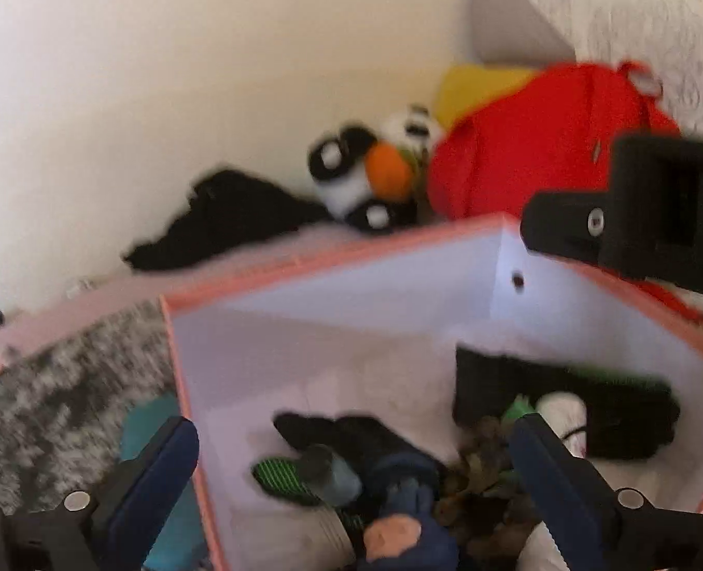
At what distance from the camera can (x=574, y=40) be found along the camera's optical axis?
470mm

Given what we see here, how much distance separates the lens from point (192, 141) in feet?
1.886

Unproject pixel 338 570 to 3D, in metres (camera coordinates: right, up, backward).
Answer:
(-0.009, -0.179, -0.169)

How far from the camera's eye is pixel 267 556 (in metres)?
0.170

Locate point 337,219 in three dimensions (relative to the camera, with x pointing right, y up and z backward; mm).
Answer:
(-27, 128, -676)

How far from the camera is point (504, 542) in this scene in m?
0.156

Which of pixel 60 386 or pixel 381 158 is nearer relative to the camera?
pixel 60 386

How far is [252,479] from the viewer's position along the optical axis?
24.0 centimetres

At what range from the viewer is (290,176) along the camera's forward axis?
2.315 feet

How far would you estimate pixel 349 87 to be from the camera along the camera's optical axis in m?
0.674

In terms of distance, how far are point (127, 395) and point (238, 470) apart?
155mm

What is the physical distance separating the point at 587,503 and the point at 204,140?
70.4 centimetres

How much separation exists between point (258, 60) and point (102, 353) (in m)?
0.571

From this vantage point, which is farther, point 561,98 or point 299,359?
point 561,98

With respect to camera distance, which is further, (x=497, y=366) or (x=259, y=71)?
(x=259, y=71)

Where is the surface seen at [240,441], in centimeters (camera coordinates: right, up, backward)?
(-9.7, -13.4, -27.1)

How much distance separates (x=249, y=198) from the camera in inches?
23.75

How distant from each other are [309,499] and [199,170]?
60.2 cm

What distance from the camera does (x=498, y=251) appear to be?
0.357 m

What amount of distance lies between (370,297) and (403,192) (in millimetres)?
351

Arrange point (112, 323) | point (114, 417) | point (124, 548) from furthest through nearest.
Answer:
point (112, 323), point (114, 417), point (124, 548)

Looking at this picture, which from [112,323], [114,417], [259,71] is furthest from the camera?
[259,71]

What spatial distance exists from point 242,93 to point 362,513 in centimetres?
67.9
